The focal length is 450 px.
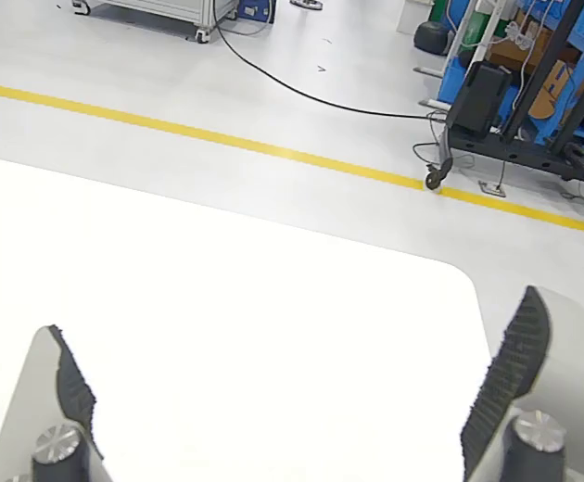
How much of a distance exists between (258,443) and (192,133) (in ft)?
6.427

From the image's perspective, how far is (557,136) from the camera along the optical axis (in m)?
2.246

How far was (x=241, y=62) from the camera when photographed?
293.1cm

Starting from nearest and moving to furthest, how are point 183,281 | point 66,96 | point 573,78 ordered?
point 183,281, point 66,96, point 573,78

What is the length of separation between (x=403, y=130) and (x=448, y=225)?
0.911m

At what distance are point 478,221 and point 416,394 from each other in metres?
1.730

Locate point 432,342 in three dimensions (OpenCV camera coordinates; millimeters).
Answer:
(117, 83, 363)

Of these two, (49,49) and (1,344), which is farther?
(49,49)

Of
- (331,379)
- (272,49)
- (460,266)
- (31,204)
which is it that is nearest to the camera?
(331,379)

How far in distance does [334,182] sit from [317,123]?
22.84 inches

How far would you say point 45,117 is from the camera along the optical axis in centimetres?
193.3

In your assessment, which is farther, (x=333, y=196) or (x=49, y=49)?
(x=49, y=49)

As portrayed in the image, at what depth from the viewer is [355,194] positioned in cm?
190.2

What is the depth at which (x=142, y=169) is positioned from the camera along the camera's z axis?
1771 mm

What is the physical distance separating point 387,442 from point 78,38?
308.7cm

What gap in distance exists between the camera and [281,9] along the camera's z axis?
4.236 m

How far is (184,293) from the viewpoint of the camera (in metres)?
0.351

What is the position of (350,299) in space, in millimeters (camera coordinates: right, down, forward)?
(53, 50, 384)

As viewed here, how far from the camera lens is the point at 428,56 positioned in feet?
12.960

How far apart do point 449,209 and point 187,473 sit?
1.867m

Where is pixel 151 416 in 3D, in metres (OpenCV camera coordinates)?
(-0.088, 0.110, 0.265)

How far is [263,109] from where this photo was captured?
7.972ft

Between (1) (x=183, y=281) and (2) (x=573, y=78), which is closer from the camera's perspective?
(1) (x=183, y=281)
